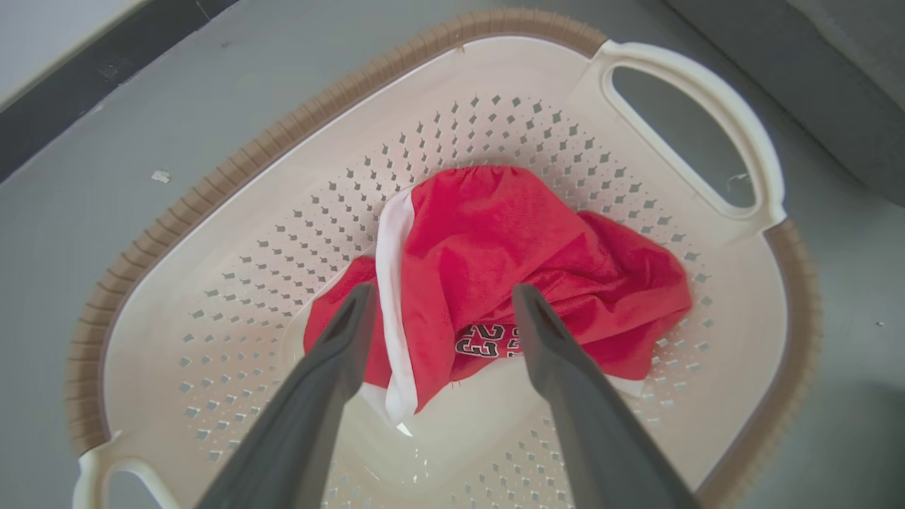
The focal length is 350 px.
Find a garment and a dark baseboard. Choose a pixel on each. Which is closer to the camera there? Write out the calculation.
Garment: at (479, 232), depth ~ 22.6 cm
Dark baseboard: at (114, 47), depth ~ 29.7 cm
Comparison: 22.6 < 29.7
Answer: garment
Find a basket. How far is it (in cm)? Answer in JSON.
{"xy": [491, 92], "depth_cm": 20.3}
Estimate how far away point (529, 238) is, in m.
0.219
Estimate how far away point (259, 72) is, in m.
0.337
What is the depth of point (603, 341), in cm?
21.2
